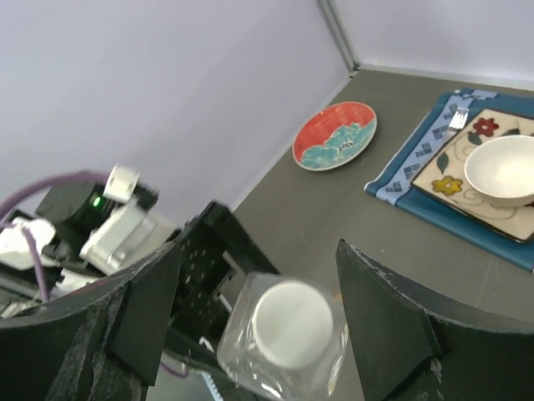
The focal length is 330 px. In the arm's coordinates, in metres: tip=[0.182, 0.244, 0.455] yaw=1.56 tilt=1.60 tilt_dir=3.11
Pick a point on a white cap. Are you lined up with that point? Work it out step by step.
White cap: pixel (292, 317)
Where the gripper would land, going straight down: (317, 304)
Offset right in the image ≈ -0.016 m
Offset up in the image ≈ -0.004 m
Image right, in the arm's axes = (cos(yaw), sin(yaw)) = (cos(1.56), sin(1.56)) = (0.011, 1.000)
Image up, in the arm's axes = (-sin(yaw), cos(yaw)) = (-1.000, 0.011)
Move = offset right × image right + offset up × image up = -0.016 × (0.011, 1.000) + (-0.004) × (-1.000, 0.011) = (0.004, -0.016) m
Target = tip + move = (0.182, 0.244) + (0.004, -0.016) = (0.186, 0.228) m
Length of the move = √(0.004² + (-0.016)²) = 0.016 m
Lined up (within 0.02 m)? 0.016 < 0.02, so yes
